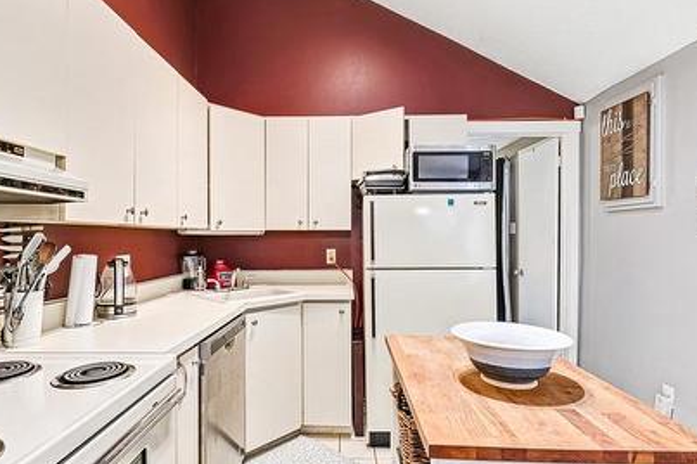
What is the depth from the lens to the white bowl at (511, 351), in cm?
108.7
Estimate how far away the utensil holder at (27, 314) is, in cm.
150.8
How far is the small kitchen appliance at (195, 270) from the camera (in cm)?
317.0
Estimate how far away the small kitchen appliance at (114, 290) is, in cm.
205.7
